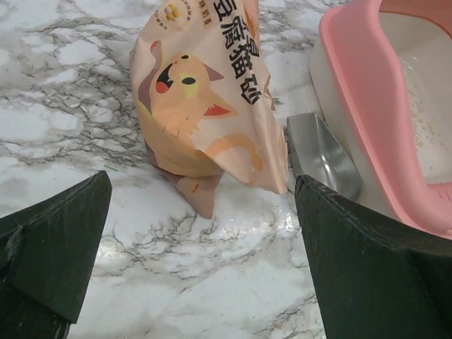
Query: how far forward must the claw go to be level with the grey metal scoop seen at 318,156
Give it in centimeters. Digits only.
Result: 20.1
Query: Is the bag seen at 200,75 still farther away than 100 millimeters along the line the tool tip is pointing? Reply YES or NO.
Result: YES
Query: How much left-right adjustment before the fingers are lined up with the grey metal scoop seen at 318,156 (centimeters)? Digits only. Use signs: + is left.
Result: -15.3
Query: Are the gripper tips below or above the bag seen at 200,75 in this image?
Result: below
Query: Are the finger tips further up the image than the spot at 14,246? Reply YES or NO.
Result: YES
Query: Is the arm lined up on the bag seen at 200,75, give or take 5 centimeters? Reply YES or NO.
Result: NO
